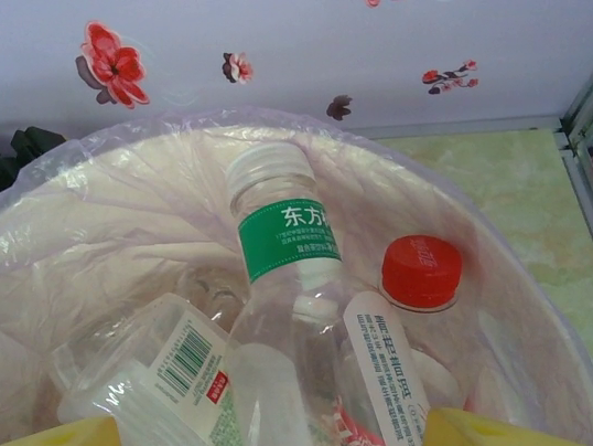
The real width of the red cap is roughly 2.9 cm.
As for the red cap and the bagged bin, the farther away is the bagged bin.
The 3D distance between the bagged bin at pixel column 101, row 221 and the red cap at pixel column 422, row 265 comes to 15.5 cm.
